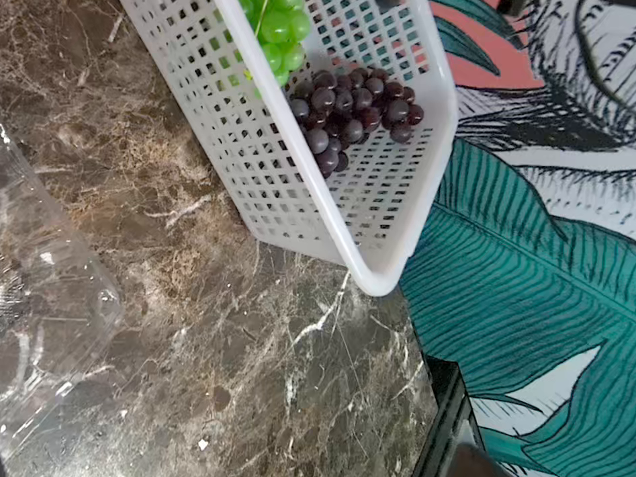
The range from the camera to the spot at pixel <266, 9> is 311 mm.
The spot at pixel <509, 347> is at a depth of 624 mm.
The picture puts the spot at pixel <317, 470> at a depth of 398 mm.
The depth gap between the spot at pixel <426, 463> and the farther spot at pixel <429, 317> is 99 mm.
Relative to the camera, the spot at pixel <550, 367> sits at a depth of 612 mm.
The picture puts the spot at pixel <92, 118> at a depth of 248 mm.
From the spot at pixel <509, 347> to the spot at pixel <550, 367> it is 44 mm.
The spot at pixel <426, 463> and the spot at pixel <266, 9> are 483 mm apart.
